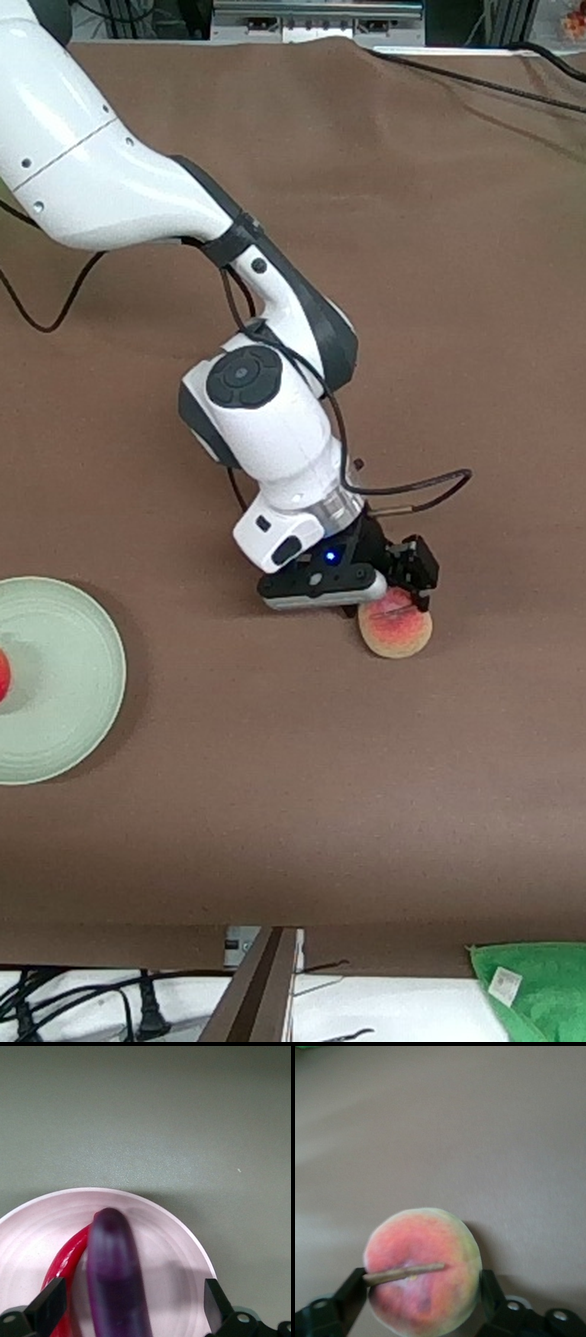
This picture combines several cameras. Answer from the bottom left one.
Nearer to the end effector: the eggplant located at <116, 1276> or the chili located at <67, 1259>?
eggplant

